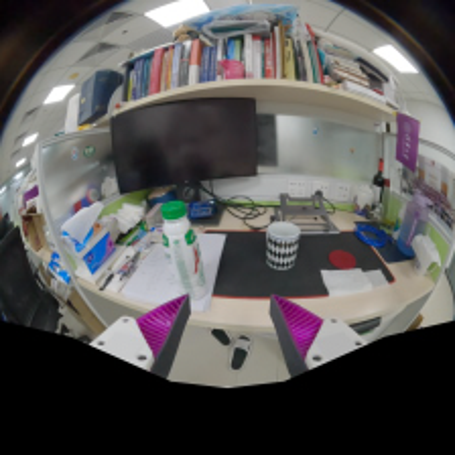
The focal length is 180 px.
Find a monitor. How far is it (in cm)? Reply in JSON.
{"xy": [185, 143], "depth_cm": 58.3}
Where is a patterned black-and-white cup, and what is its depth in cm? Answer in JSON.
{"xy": [283, 246], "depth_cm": 38.5}
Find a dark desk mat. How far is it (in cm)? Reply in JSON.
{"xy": [321, 265], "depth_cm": 41.1}
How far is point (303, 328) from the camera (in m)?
0.089
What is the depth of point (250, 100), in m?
0.535
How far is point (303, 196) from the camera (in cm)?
72.4
